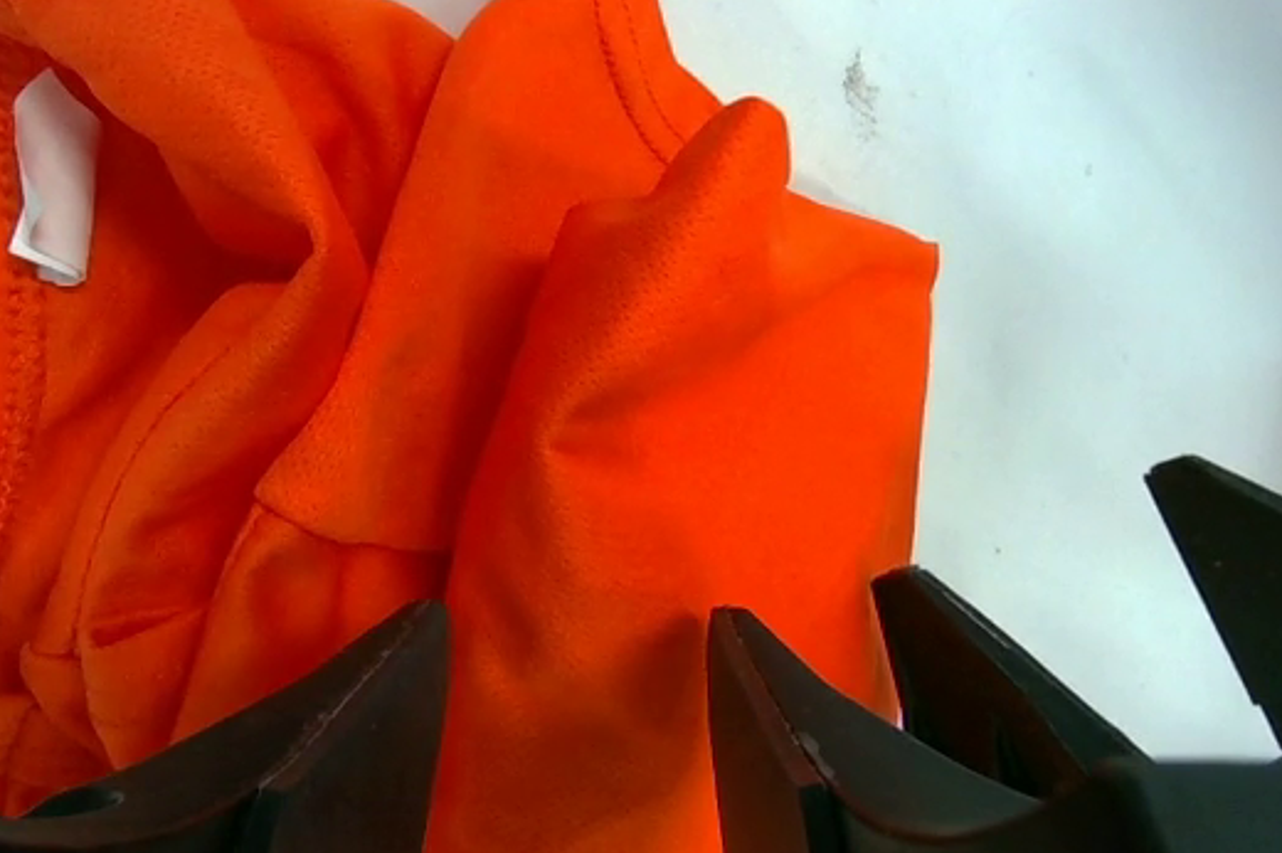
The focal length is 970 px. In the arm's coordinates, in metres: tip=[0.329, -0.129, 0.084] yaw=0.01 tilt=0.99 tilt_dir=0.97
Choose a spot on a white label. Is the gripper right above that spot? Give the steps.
White label: pixel (53, 176)
Where the gripper would land: (573, 625)
Gap right in the picture ≈ -0.057 m
Gap up in the picture ≈ 0.068 m
Picture right, in the arm's axes = (cos(yaw), sin(yaw)) = (cos(0.01), sin(0.01)) = (1.000, 0.010)
Picture up, in the arm's axes = (-sin(yaw), cos(yaw)) = (-0.010, 1.000)
Move = gap right × picture right + gap up × picture up = -0.057 × (1.000, 0.010) + 0.068 × (-0.010, 1.000) = (-0.058, 0.067) m
New position = tip + move = (0.329, -0.129) + (-0.058, 0.067) = (0.271, -0.062) m
Distance to move = √((-0.058)² + 0.067²) = 0.089 m
Lined up (within 0.02 m)? 0.089 ≥ 0.02, so no
